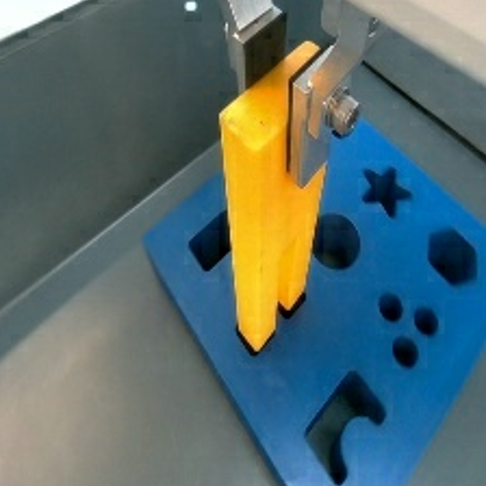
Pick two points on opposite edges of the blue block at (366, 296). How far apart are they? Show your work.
Actual size ≈ 23.6 cm
Endpoints: (223, 382), (482, 227)
Size in the image = √((482 - 223)² + (382 - 227)²) = 302 px
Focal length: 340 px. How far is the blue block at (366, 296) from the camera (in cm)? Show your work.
Distance = focal length · actual size / size in the image = 340 · 23.6 / 302 = 26.6 cm
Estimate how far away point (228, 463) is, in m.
0.254
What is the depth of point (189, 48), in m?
0.345
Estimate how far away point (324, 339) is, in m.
0.247
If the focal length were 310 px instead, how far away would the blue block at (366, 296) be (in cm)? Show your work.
Distance = focal length · actual size / size in the image = 310 · 23.6 / 302 = 24.2 cm
